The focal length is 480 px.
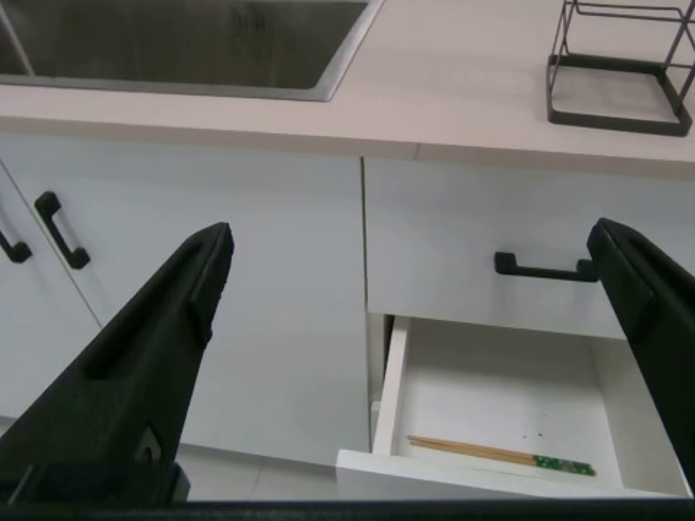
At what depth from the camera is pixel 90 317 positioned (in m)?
0.686

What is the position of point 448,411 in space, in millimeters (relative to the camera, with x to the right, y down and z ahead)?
(142, 214, 657)

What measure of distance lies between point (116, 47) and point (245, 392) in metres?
0.642

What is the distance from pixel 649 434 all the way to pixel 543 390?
0.540 feet

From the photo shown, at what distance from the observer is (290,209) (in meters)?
0.486

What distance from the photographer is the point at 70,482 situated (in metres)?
0.068

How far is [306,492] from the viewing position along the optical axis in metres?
0.893

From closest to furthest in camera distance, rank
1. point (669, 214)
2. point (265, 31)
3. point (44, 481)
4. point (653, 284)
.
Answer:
point (44, 481) → point (653, 284) → point (669, 214) → point (265, 31)

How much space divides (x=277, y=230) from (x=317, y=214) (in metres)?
0.052

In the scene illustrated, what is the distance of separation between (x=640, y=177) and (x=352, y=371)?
1.379 feet

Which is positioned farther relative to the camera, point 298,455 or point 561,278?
point 298,455

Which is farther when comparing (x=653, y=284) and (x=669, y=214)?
(x=669, y=214)

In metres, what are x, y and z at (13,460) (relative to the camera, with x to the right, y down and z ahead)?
(-0.046, 0.028, 0.068)

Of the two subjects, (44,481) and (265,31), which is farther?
(265,31)

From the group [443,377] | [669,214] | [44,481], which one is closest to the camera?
[44,481]

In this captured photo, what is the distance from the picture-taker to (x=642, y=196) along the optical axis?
403 millimetres

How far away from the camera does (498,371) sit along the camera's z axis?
698 mm

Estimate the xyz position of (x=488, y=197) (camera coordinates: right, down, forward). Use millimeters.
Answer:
(131, -58, 434)

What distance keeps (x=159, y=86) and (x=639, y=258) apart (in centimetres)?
50.9

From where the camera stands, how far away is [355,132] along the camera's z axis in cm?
41.2

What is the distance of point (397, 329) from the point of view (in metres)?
0.593

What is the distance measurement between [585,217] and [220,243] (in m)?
0.399

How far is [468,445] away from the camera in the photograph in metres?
0.621
